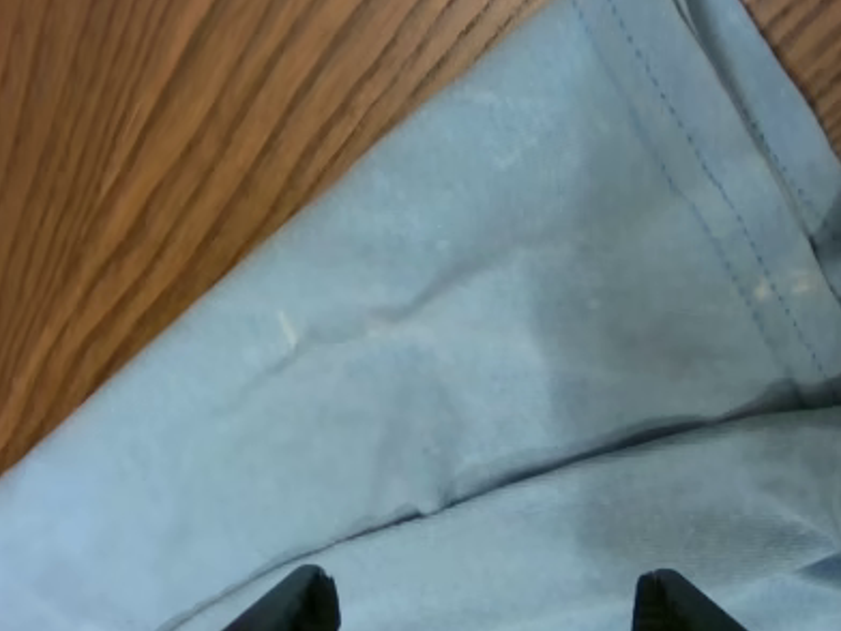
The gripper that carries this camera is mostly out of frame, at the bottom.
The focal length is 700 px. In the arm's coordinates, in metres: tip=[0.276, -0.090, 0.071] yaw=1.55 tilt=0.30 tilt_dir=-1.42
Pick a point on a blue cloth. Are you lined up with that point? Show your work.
Blue cloth: pixel (591, 359)
Spot straight below the gripper: (586, 349)
Offset right in the image ~ 0.001 m
Offset up in the image ~ -0.003 m
Image right, in the arm's axes = (cos(yaw), sin(yaw)) = (cos(1.55), sin(1.55)) = (0.021, 1.000)
Image up, in the arm's axes = (-sin(yaw), cos(yaw)) = (-1.000, 0.021)
Move = offset right * image right + offset up * image up = 0.001 * (0.021, 1.000) + (-0.003) * (-1.000, 0.021) = (0.003, 0.001) m
New position = tip + move = (0.276, -0.090) + (0.003, 0.001) = (0.279, -0.089) m
Length of the move = sqrt(0.003**2 + 0.001**2) = 0.003 m
Lined up (within 0.02 m)? 0.003 < 0.02, so yes
